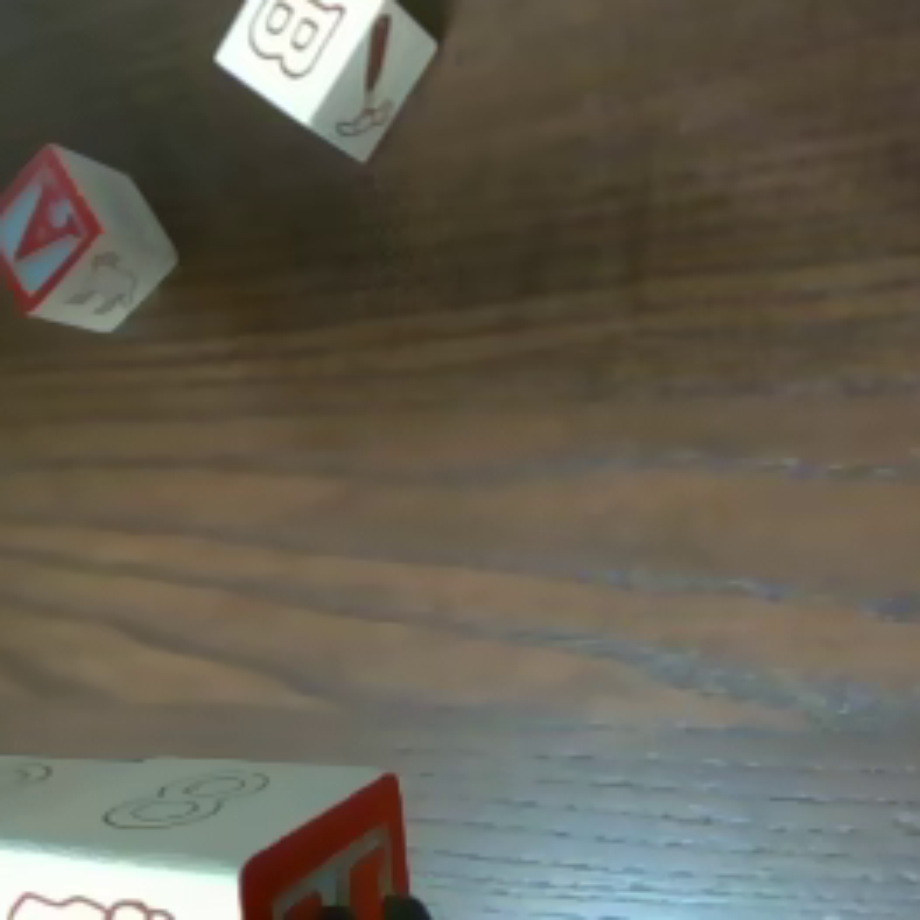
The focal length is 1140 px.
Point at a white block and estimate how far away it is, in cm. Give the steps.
Pixel: (82, 250)
Endpoints: (13, 187), (140, 302)
Apparent size = sqrt((140 - 13)^2 + (302 - 187)^2) = 171 px
Physical size: about 4.0 cm
Distance from the camera = focal length * physical size / apparent size = 1140 * 4.0 / 171 = 26.7 cm
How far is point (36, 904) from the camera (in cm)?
9.6
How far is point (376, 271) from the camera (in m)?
0.260
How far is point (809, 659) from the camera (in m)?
0.219
